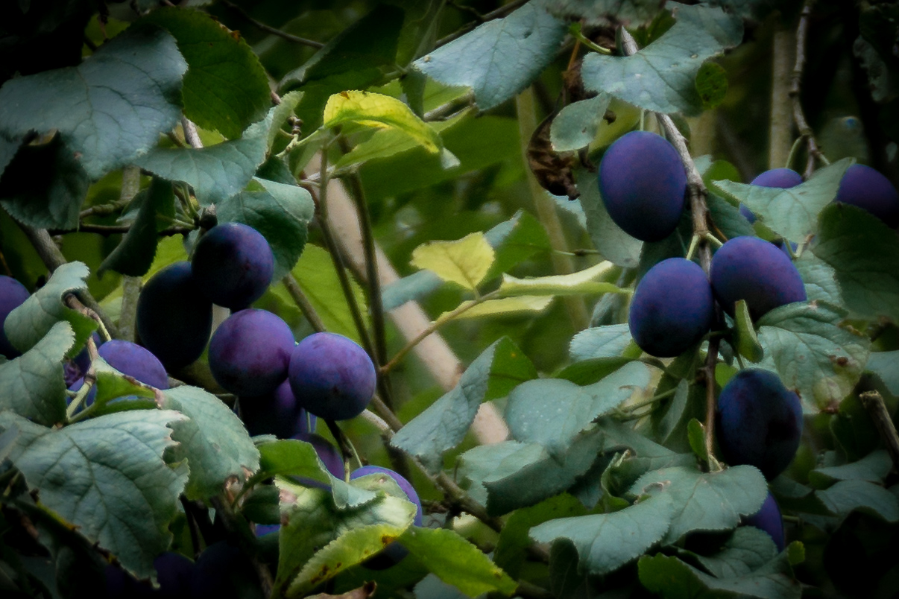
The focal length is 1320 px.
To fit around the dark blue plum near column 759, row 421, the fingers should spread 0.03 m.
The range from the camera to the green leaf near column 611, row 533 is 0.41 m.
The dark blue plum near column 759, row 421 lies at roughly 0.44 m from the camera.
The distance between the camera and the plum fruit stem near column 702, row 249 comes out to 0.48 m.
The distance between the camera and the yellow-green leaf near column 562, row 283 comes out to 0.54 m.
The length of the plum fruit stem near column 702, row 249 is about 0.16 m.
